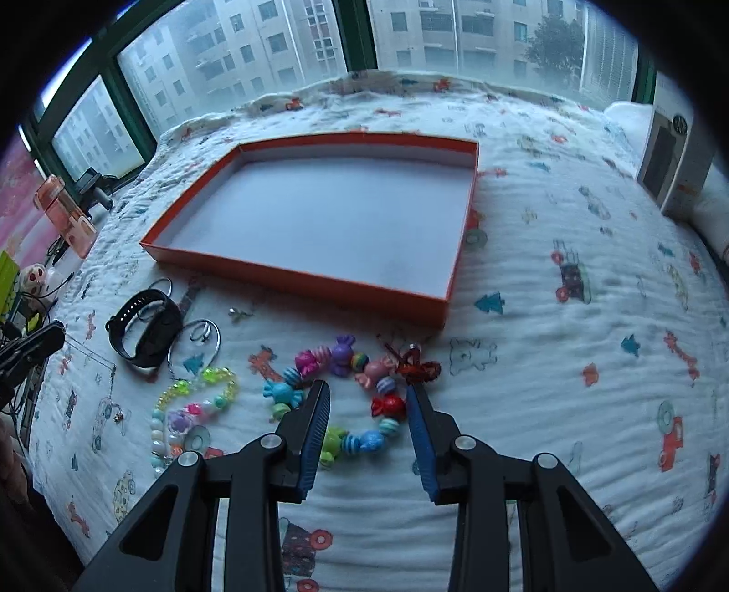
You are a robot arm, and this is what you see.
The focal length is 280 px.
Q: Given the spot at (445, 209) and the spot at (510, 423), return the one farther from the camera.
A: The spot at (445, 209) sits farther back.
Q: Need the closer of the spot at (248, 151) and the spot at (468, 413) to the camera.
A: The spot at (468, 413) is closer to the camera.
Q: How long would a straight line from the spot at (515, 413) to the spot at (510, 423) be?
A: Roughly 0.6 centimetres.
